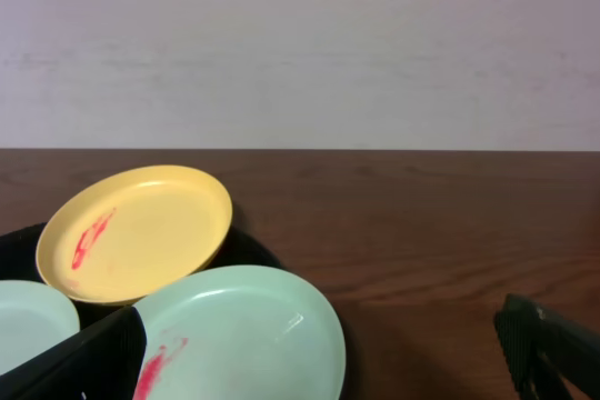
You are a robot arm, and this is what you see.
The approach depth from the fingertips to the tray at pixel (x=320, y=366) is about 9.7 cm.
